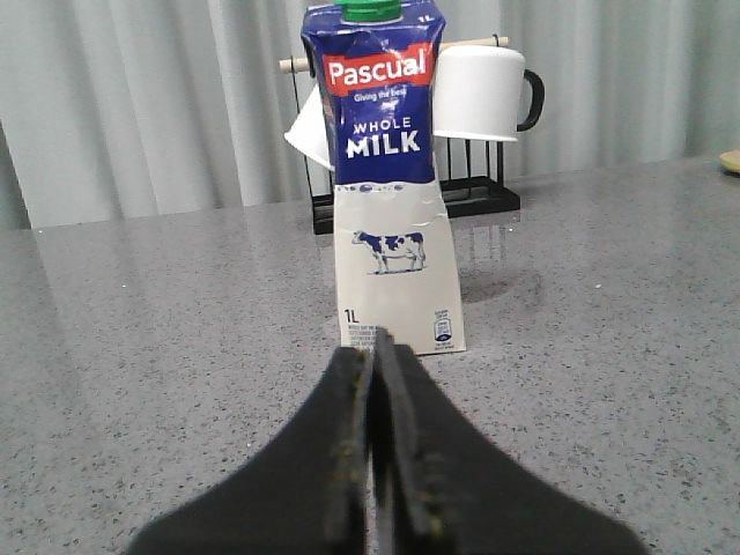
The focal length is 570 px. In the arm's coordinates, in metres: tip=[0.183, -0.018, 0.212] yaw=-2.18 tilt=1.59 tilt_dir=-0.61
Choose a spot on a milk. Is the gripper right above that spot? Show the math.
Milk: pixel (386, 184)
Going straight down, the gripper lands: below the picture
Gap right in the picture ≈ 0.010 m
Gap up in the picture ≈ 0.189 m
Picture right, in the arm's axes = (cos(yaw), sin(yaw)) = (cos(-2.18), sin(-2.18)) = (-0.572, -0.820)
Picture up, in the arm's axes = (-sin(yaw), cos(yaw)) = (0.820, -0.572)
Move = gap right · picture right + gap up · picture up = 0.010 · (-0.572, -0.820) + 0.189 · (0.820, -0.572) = (0.149, -0.116) m
Goal = tip + move = (0.183, -0.018) + (0.149, -0.116) = (0.332, -0.134) m
Length of the move = √(0.149² + (-0.116)²) = 0.189 m
Lined up (within 0.02 m)? 0.189 ≥ 0.02, so no
